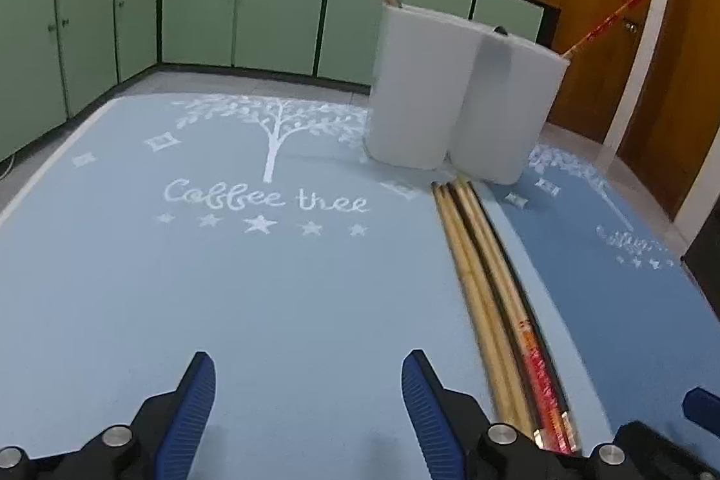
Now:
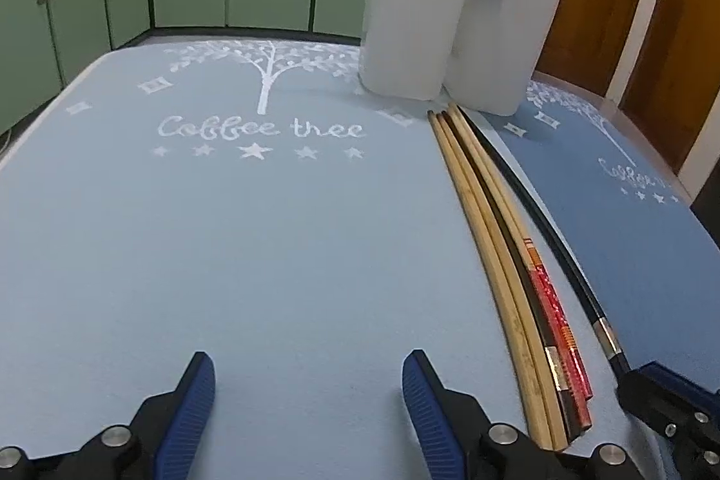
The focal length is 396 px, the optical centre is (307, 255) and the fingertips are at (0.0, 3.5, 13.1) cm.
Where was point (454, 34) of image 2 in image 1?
[461, 104]
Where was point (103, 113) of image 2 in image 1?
[111, 163]
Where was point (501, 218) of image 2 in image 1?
[500, 300]
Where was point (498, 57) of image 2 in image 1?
[502, 125]
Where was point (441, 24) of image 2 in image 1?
[449, 94]
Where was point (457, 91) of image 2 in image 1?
[460, 159]
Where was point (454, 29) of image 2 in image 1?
[460, 99]
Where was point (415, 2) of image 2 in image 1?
[424, 73]
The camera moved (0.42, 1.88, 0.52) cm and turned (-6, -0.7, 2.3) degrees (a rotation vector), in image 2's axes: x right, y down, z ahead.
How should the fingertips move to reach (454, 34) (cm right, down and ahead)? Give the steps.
Match in image 1: (461, 104)
Lens distortion: too large to triangulate
Depth by eye ≈ 24.9 cm
Right of the camera ≈ 11.0 cm
Down from the camera ≈ -16.6 cm
From the fingertips = (right, down, depth) - fingertips = (11.0, -16.6, 24.9) - (0.0, 3.5, 13.1) = (11.0, -20.1, 11.8) cm
Is that point where the fingertips would close? no
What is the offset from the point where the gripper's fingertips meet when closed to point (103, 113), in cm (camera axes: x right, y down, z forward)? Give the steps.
Match in image 1: (111, 163)
Lens distortion: too large to triangulate
Depth by eye ≈ 24.5 cm
Right of the camera ≈ -14.8 cm
Down from the camera ≈ -10.3 cm
From the fingertips = (right, down, depth) - fingertips = (-14.8, -10.3, 24.5) - (0.0, 3.5, 13.1) = (-14.8, -13.8, 11.4) cm
Is that point where the fingertips would close? no
